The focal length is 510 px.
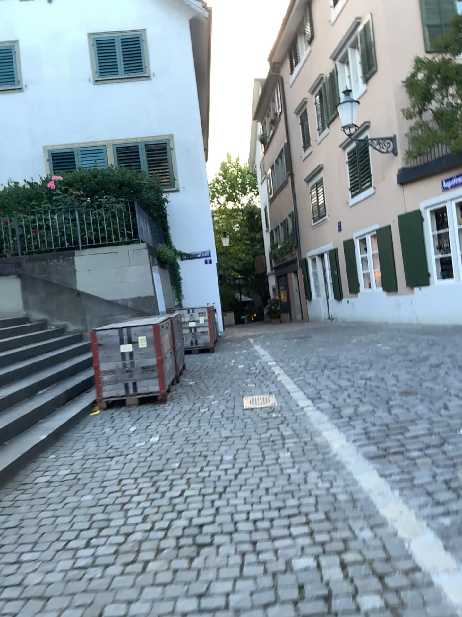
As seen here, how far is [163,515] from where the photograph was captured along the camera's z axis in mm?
3006

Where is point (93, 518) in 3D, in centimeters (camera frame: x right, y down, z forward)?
(-81, 128, 306)

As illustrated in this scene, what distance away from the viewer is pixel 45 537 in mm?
2852

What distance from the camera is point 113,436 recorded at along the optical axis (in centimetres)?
470

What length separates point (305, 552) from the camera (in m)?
2.47

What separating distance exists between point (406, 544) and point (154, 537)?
1288mm

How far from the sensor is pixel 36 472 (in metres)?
3.89

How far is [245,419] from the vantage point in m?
4.91

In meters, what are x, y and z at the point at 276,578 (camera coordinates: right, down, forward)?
(0.21, 1.22, 2.27)

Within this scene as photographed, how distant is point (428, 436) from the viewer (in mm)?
3846

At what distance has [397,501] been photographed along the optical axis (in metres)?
2.88

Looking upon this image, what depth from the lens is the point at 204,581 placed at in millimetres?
2303

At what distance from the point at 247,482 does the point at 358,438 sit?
42.4 inches

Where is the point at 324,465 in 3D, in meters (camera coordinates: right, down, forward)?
(0.66, 1.13, 3.56)
